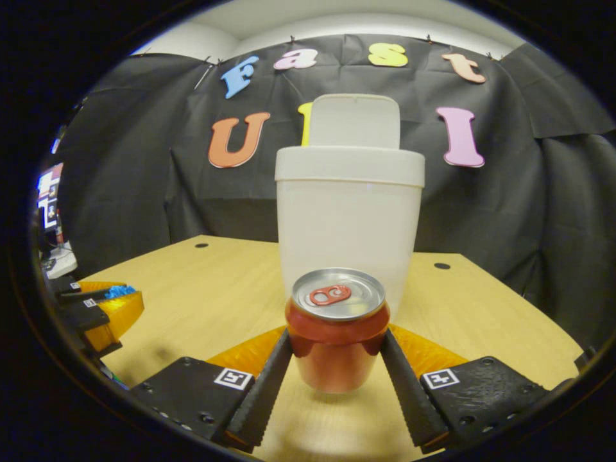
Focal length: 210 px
Question: Along the viewing direction, how far away is the pop can at [338, 330]?
(A) 0.088m
(B) 0.166m
Answer: (A) 0.088m

Question: How far away does the surface at [248, 359] sit from the point where this was shot?
(A) 0.145m
(B) 0.086m
Answer: (B) 0.086m

Question: the depth at the surface at [367, 255]?
(A) 1.822m
(B) 0.495m
(C) 0.258m
(D) 0.950m
Answer: (C) 0.258m

Question: Depth to the surface at [481, 190], please.
(A) 0.538m
(B) 0.998m
Answer: (A) 0.538m

